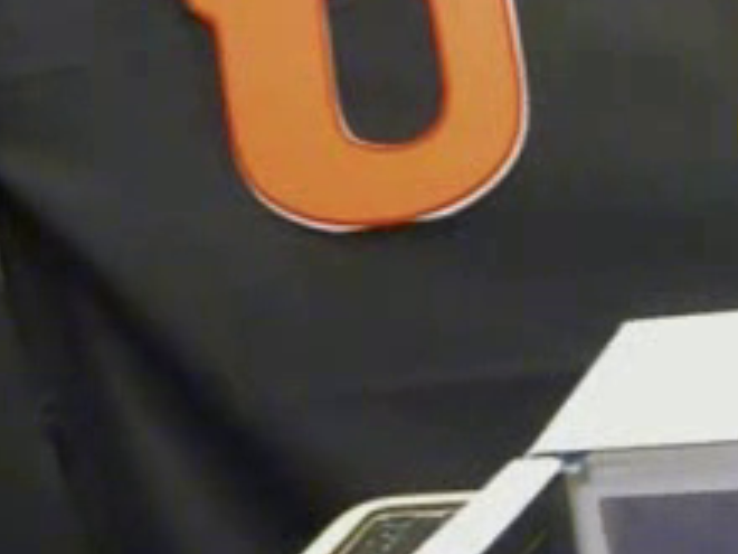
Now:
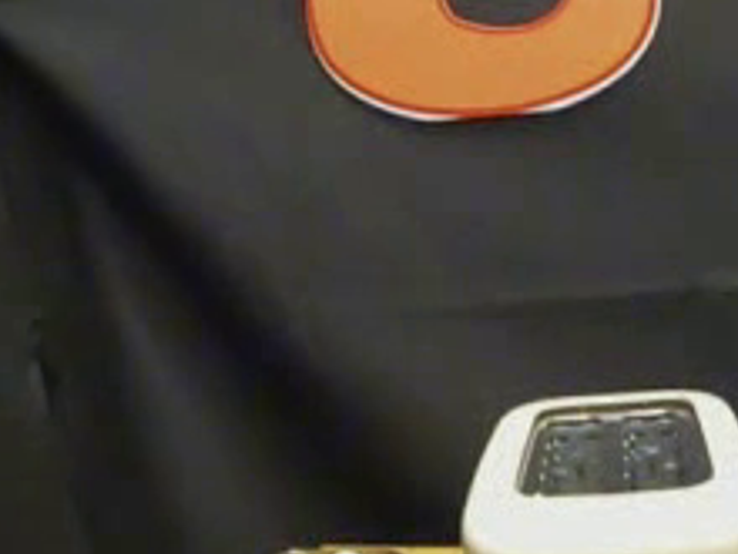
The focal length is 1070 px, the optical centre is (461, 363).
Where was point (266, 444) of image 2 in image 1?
[242, 503]
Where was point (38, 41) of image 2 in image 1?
[22, 178]
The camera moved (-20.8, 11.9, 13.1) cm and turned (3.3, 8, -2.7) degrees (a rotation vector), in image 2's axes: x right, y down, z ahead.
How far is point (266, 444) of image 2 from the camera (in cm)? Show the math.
Same point in image 1: (242, 503)
Lens distortion: too large to triangulate
Depth ~ 86.2 cm
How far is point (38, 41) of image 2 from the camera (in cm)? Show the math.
Same point in image 1: (22, 178)
Lens distortion: too large to triangulate
Depth ~ 78.1 cm
